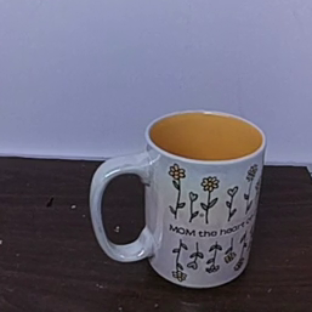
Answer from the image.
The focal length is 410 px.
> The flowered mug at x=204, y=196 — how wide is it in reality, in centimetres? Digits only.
12.3
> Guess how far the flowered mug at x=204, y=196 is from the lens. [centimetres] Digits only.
27.8
